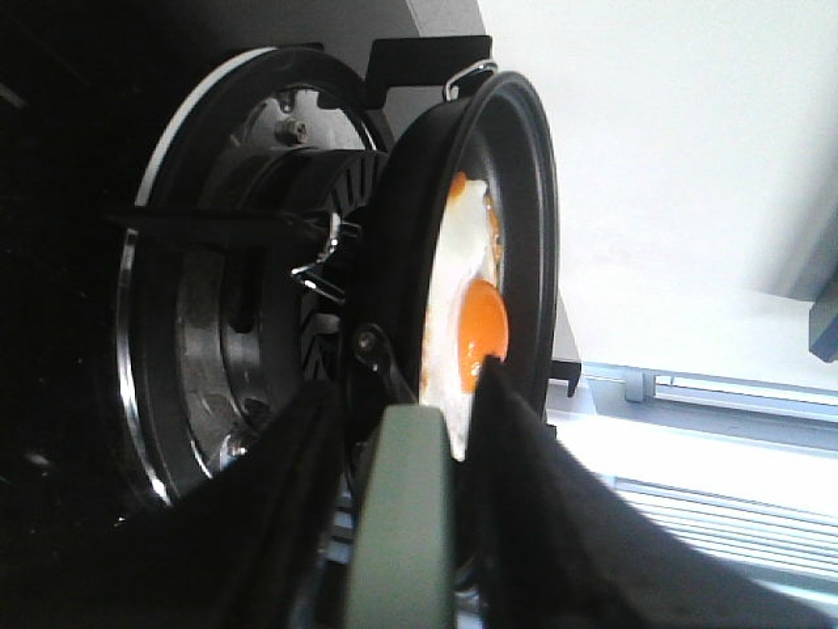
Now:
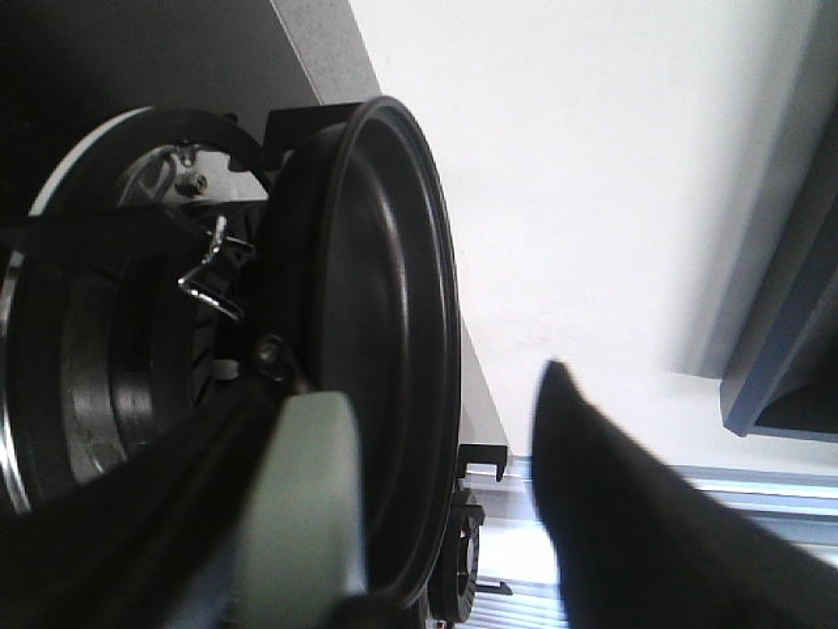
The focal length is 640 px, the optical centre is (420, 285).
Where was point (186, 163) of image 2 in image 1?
[286, 108]
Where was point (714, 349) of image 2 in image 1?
[809, 272]
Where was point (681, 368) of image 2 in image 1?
[770, 289]
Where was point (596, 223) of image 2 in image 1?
[699, 140]
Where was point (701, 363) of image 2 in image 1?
[792, 285]
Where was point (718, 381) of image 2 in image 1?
[809, 304]
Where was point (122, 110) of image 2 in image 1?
[227, 56]
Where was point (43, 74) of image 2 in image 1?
[147, 30]
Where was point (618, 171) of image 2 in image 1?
[732, 85]
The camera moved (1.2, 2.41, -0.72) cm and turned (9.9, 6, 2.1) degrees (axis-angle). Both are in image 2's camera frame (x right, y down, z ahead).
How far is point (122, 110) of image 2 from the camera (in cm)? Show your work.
Match in image 1: (227, 56)
Lens distortion: small
With the camera's turn undone = (227, 56) rotated by (-9.9, -6, -2.1) degrees = (155, 177)
Parallax in y = 177 - 110 = 67 px
Pixels from centre = 177 - 285 = -108 px
Depth = (focal length * move down - pixels from centre * move ahead) / parallax = (640 * 2.41 - (-108) * (-0.72)) / 67 = (1542.4 - 77.76) / 67 = 1464.64 / 67 = 21.9 cm
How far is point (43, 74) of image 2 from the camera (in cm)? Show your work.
Match in image 1: (147, 30)
Lens distortion: small
With the camera's turn undone = (147, 30) rotated by (-9.9, -6, -2.1) degrees = (73, 153)
Parallax in y = 153 - 74 = 79 px
Pixels from centre = 153 - 285 = -132 px
Depth = (focal length * move down - pixels from centre * move ahead) / parallax = (640 * 2.41 - (-132) * (-0.72)) / 79 = (1542.4 - 95.04) / 79 = 1447.36 / 79 = 18.3 cm
